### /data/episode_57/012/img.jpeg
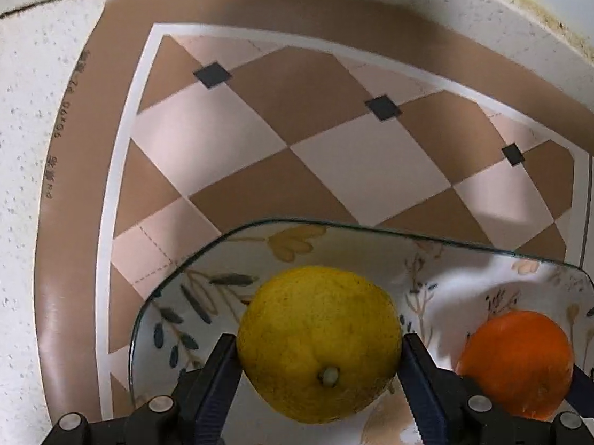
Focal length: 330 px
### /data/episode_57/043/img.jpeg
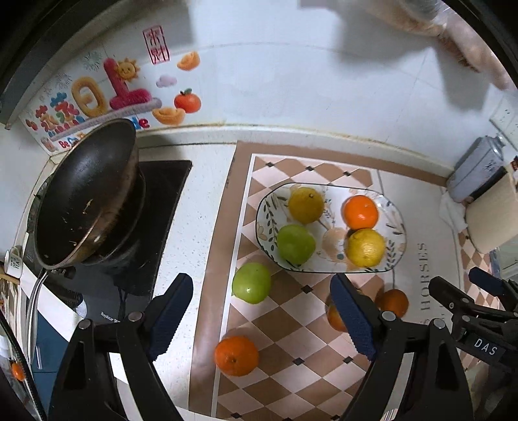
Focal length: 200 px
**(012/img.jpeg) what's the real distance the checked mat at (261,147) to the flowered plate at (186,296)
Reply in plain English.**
In the real scene, the checked mat at (261,147) and the flowered plate at (186,296) are separated by 7.3 cm, point to point.

